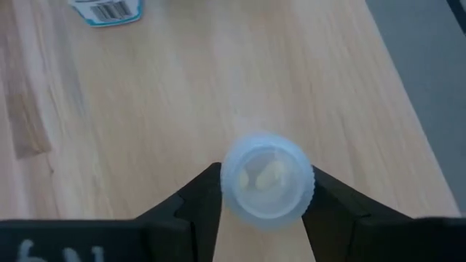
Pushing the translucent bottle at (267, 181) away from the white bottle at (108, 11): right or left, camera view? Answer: right
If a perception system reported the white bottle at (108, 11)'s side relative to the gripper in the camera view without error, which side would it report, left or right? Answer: left
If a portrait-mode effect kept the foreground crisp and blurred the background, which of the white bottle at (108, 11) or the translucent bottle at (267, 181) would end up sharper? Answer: the translucent bottle
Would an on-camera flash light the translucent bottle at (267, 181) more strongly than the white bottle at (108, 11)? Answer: yes
